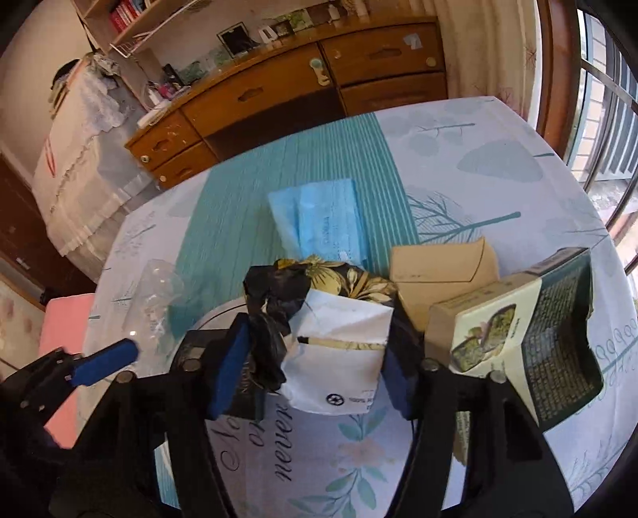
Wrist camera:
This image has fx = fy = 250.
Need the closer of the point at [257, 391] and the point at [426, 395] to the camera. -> point at [426, 395]
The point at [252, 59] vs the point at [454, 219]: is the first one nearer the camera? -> No.
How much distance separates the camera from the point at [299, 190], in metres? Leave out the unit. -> 0.188
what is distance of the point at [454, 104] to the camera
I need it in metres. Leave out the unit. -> 0.218
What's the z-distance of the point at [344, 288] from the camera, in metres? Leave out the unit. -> 0.107
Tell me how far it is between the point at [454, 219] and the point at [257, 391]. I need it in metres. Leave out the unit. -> 0.165
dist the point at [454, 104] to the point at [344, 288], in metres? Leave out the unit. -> 0.269
